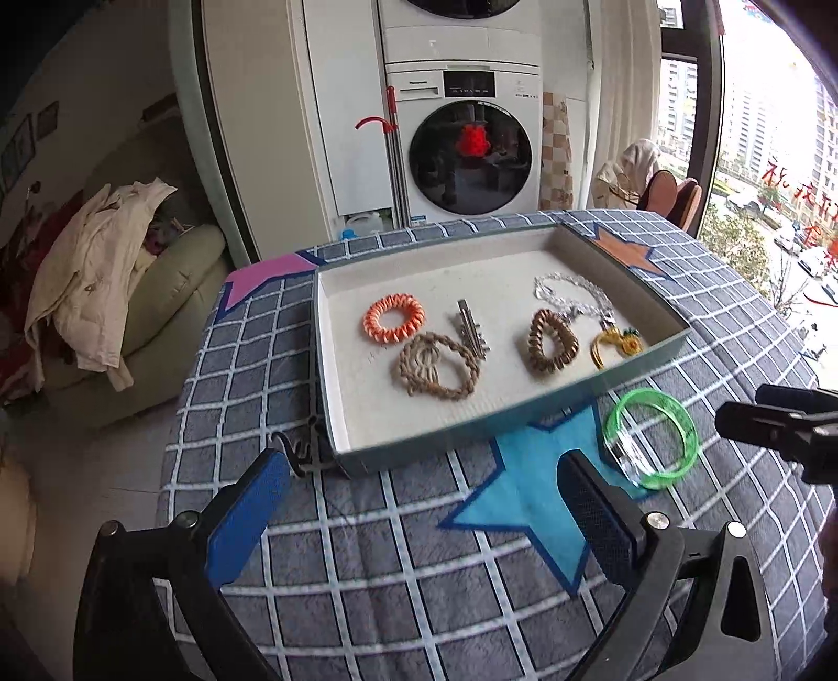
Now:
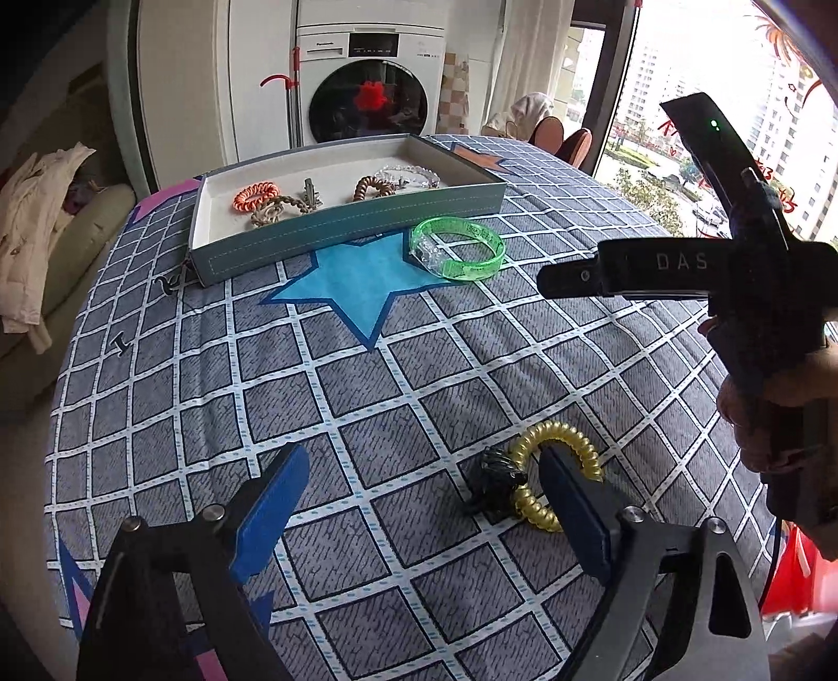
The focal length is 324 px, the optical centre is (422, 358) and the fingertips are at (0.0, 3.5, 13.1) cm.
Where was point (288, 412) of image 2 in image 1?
[490, 669]
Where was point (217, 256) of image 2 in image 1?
[374, 457]
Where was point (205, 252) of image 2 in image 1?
[357, 454]
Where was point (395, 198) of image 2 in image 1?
[598, 374]
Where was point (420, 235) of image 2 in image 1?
[616, 423]
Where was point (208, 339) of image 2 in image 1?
[376, 572]
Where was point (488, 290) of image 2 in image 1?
[679, 498]
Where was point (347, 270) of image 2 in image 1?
[540, 476]
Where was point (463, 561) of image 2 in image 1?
out of view
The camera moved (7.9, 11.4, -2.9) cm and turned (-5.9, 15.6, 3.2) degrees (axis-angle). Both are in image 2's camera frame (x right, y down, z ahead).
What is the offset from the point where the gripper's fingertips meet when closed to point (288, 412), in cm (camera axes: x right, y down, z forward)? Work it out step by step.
Match in image 1: (490, 669)
Lens distortion: too large to triangulate
Estimated depth ≈ 15.2 cm
Right of the camera ≈ -6.8 cm
Down from the camera ≈ 2.7 cm
From the fingertips = (right, down, depth) − fingertips = (-6.8, 2.7, 15.2) − (0.0, 3.5, 13.1) = (-6.8, -0.8, 2.1) cm
Would closing now pinch that exact spot? no
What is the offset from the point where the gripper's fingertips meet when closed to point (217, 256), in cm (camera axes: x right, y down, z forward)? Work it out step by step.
Match in image 1: (374, 457)
Lens distortion: too large to triangulate
Estimated depth ≈ 19.3 cm
Right of the camera ≈ -15.0 cm
Down from the camera ≈ -7.4 cm
From the fingertips = (right, down, depth) − fingertips = (-15.0, -7.4, 19.3) − (0.0, 3.5, 13.1) = (-15.0, -10.9, 6.2) cm
Would closing now pinch that exact spot? no
